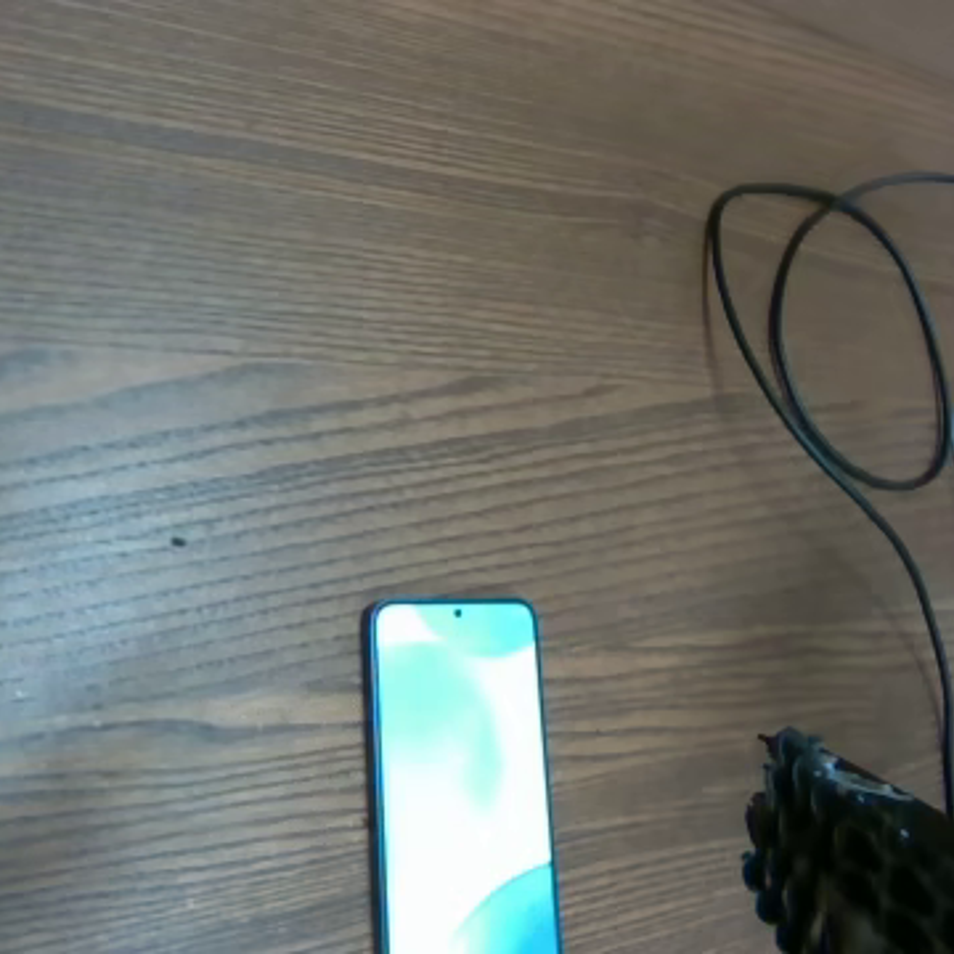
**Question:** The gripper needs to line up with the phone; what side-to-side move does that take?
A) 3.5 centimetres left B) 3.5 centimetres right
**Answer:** B

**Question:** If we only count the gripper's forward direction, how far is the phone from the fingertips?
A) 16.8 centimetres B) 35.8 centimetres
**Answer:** A

